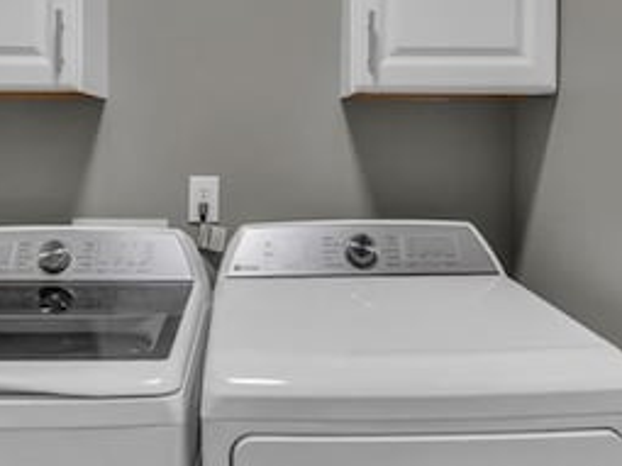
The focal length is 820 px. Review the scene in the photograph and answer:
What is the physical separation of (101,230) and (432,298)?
2.55ft

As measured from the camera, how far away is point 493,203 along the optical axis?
223 cm

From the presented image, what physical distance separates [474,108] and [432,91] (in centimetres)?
41

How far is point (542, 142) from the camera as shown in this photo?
1943 mm

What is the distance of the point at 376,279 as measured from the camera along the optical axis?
1887 millimetres

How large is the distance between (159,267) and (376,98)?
70 cm

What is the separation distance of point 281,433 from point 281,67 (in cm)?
118

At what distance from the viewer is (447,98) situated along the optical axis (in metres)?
2.12

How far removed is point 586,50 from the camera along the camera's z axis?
1.64 m

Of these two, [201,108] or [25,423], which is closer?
[25,423]

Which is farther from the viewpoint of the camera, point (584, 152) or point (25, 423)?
point (584, 152)

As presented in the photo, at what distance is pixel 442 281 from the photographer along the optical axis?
187 cm

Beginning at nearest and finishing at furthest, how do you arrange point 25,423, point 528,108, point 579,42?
point 25,423 → point 579,42 → point 528,108

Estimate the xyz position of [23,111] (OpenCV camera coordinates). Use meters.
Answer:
(-0.77, -0.33, 2.11)

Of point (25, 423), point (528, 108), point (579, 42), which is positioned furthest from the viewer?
point (528, 108)

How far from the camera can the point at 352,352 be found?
1.29 meters

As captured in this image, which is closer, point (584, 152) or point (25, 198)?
point (584, 152)

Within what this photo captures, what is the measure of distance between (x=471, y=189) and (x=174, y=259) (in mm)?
841

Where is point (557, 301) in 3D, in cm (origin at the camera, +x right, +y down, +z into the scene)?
(54, 14, 187)

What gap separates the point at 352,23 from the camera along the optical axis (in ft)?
5.92

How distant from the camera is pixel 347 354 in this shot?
128cm

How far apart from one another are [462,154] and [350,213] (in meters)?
0.34

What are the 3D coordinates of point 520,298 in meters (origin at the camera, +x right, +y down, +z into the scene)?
(0.42, 0.13, 1.69)
